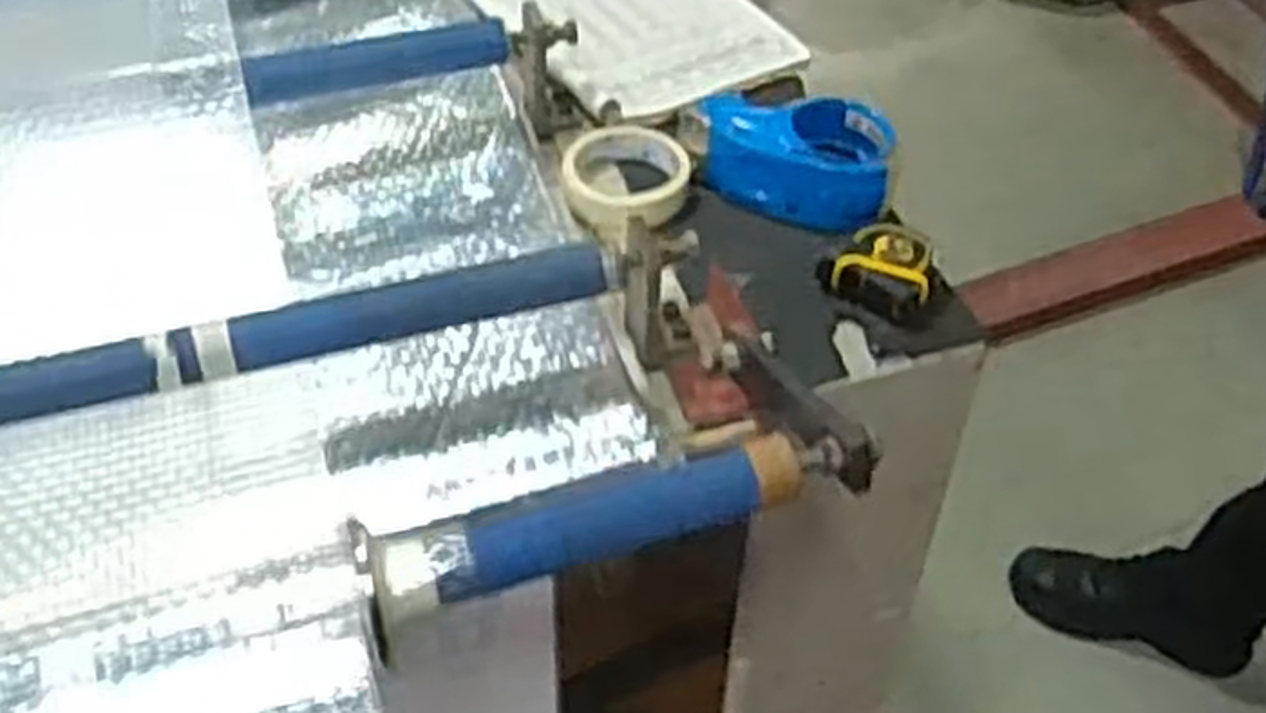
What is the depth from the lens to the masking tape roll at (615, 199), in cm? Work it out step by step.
Edge pixels: (559, 179), (690, 179)
Real span across the line of sight ≈ 10.0 cm
Apparent span = 690 - 559 = 131 px
Focal length ≈ 1310 px
Distance from the camera = focal length * real span / apparent span = 1310 * 10.0 / 131 = 100.0 cm
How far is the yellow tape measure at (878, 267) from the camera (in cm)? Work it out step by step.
Edge pixels: (825, 258), (928, 304)
Real span across the line of sight ≈ 7.9 cm
Apparent span = sqrt((928 - 825)^2 + (304 - 258)^2) = 113 px
Distance from the camera = focal length * real span / apparent span = 1310 * 7.9 / 113 = 91.6 cm
